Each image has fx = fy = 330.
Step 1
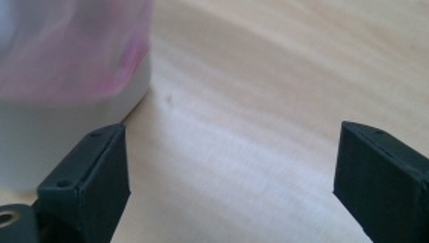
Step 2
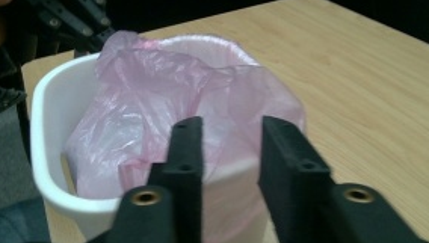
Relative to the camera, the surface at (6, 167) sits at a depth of one hundred eighteen centimetres.
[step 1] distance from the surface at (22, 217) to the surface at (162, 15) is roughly nineteen centimetres
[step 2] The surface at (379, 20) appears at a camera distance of one hundred fifty-seven centimetres.
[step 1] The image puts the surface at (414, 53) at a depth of twenty-three centimetres.
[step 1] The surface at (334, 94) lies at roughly twenty centimetres from the camera.
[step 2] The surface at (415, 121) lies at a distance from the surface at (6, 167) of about one hundred twenty-nine centimetres.
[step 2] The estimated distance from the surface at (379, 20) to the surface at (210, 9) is eighty-two centimetres.
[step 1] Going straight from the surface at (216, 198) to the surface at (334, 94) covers ten centimetres.
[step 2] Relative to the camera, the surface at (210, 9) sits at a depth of one hundred forty centimetres.
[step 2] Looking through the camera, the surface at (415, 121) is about forty centimetres away.
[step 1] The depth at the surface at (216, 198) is sixteen centimetres.
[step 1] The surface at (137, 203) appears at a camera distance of sixteen centimetres.
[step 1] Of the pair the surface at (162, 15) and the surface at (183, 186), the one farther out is the surface at (162, 15).
